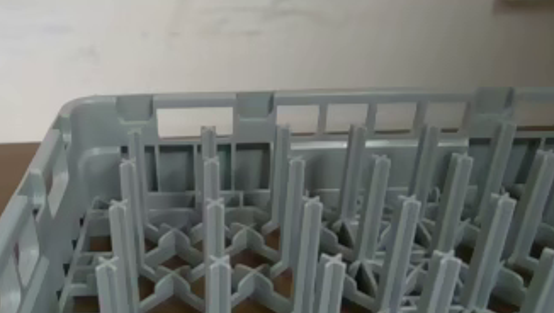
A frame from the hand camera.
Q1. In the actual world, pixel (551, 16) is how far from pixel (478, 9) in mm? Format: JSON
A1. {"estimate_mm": 81}

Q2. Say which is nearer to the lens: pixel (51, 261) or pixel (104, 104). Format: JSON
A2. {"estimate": "pixel (51, 261)"}

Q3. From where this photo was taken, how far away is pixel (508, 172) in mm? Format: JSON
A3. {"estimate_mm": 492}

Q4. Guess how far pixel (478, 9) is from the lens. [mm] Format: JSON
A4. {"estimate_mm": 631}

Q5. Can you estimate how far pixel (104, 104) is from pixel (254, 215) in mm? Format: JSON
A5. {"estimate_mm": 148}

